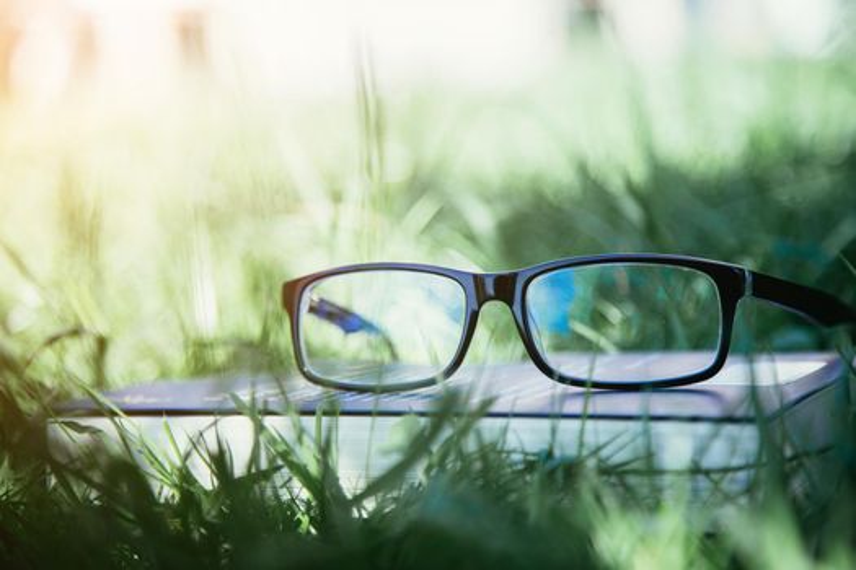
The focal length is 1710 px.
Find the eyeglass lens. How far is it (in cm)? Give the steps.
Position in the image: (625, 321)
Opposite edges: (527, 318), (719, 324)
Size in pixels = sqrt((719 - 527)^2 + (324 - 318)^2) = 192 px
Physical size: about 5.7 cm
Depth = focal length * physical size / size in pixels = 1710 * 5.7 / 192 = 50.8 cm
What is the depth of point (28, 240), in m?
0.633
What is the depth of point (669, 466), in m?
0.363
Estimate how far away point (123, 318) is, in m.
0.577
